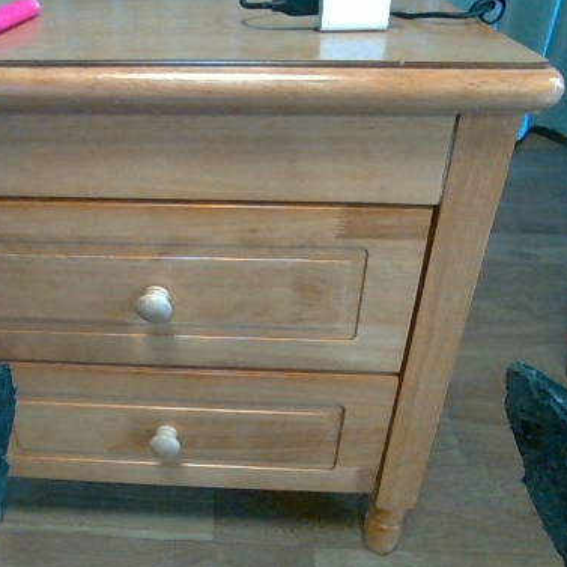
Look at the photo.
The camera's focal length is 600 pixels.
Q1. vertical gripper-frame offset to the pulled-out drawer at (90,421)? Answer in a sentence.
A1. To bring the jaws onto the pulled-out drawer at (90,421) vertically in the wrist view, the gripper should travel 318 mm down.

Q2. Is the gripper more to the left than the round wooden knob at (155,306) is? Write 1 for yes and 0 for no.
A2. 0

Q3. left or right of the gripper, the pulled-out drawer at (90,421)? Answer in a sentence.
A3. Compared with the jaws, the pulled-out drawer at (90,421) is off to the left.

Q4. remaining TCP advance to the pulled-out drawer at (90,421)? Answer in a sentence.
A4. Measured along the approach axis, the fingertips are short of the pulled-out drawer at (90,421) by 291 mm.

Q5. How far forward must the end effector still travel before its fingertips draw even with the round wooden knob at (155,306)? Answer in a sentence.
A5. Along the gripper's pointing direction, the round wooden knob at (155,306) lies ahead of the fingertips by 262 mm.

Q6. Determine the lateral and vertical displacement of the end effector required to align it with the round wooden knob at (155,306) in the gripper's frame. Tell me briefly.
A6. Go 41 mm left and 175 mm down.

